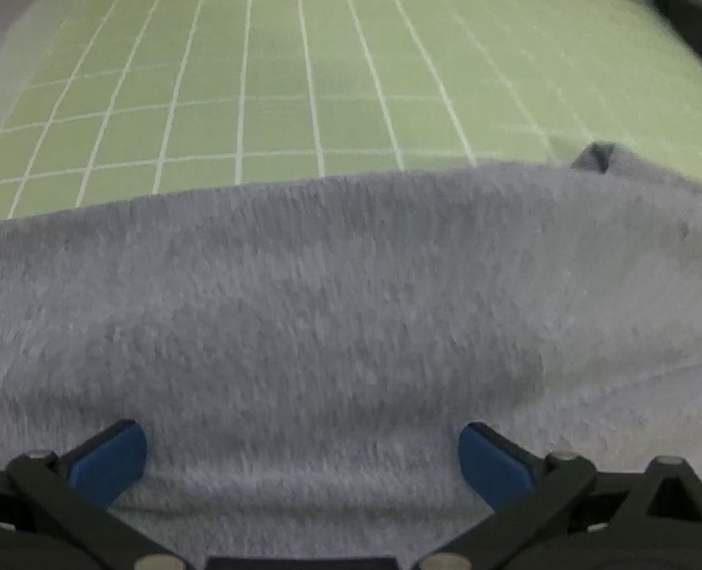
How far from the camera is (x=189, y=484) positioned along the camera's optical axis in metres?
0.115

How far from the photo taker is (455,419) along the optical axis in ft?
0.464

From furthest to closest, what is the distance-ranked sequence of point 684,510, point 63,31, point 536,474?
1. point 63,31
2. point 536,474
3. point 684,510

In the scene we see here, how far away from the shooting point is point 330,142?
0.792 ft

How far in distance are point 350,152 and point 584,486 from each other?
19.7 cm

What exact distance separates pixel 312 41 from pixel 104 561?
318 mm

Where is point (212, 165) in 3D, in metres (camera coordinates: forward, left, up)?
(0.225, 0.066, 0.058)

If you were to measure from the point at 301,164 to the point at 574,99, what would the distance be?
206mm

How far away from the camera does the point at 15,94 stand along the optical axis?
0.829 feet

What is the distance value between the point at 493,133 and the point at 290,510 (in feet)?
0.741

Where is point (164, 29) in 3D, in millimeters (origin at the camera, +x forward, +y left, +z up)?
(299, 129, 185)

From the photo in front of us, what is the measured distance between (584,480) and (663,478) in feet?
0.053

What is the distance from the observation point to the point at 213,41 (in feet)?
0.955

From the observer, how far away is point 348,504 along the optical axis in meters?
0.119

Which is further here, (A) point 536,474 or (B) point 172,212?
(B) point 172,212

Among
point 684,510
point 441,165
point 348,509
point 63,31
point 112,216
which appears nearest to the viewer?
point 684,510

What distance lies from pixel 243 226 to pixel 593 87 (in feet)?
0.992

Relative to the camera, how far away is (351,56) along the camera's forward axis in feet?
0.956

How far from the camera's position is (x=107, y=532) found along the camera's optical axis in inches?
2.23

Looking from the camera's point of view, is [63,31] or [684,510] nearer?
[684,510]

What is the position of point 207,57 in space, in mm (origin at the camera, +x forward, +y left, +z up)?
(279, 89, 146)

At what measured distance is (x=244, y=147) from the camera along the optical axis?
0.768 ft
